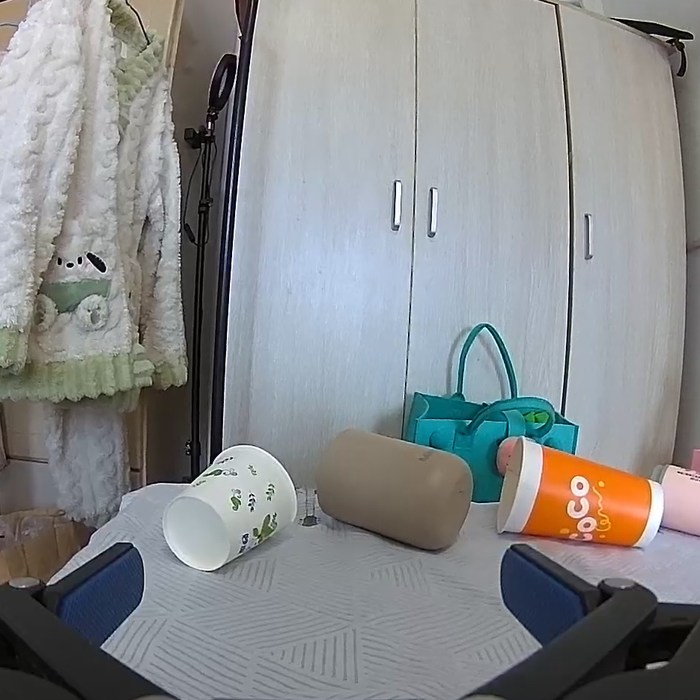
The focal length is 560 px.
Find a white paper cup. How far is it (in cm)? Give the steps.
Position in the image: (244, 498)
Edge pixels: (197, 477), (260, 543)
Size in the image = √((260 − 197)² + (543 − 477)²) = 91 px
Physical size ≈ 5.9 cm
Distance from the camera = focal length × physical size / size in the image = 560 × 5.9 / 91 = 36.3 cm
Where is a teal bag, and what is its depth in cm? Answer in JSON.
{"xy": [448, 424], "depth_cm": 86.5}
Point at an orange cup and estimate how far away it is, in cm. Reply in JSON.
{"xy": [552, 494], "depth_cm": 40.5}
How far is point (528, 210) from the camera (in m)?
1.027
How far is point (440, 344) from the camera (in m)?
1.047
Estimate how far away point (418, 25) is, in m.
0.948
